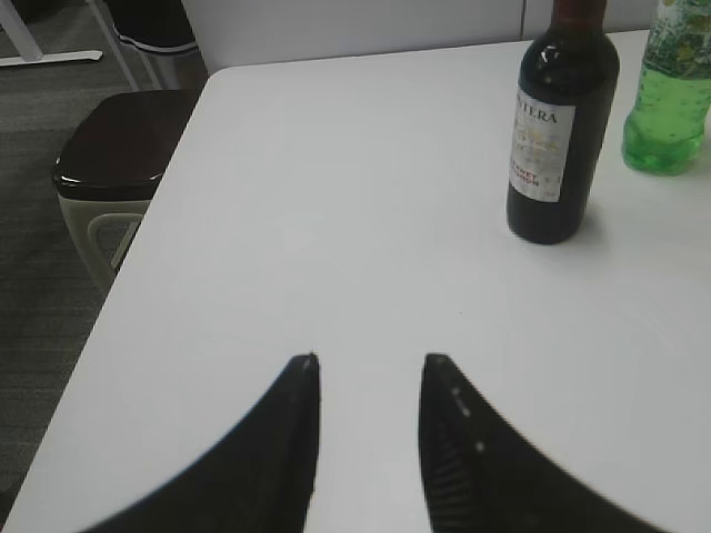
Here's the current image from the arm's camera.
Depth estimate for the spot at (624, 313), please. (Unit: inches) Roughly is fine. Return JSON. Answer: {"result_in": 16}
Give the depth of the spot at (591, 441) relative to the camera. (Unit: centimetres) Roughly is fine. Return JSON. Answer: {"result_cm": 35}
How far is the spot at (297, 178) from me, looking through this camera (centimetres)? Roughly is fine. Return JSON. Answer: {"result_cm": 55}
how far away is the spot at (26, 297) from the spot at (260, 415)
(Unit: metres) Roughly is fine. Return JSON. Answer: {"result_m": 1.57}
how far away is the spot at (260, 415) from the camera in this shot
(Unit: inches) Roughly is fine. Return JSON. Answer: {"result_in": 4}
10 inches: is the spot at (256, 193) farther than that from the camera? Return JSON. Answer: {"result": true}
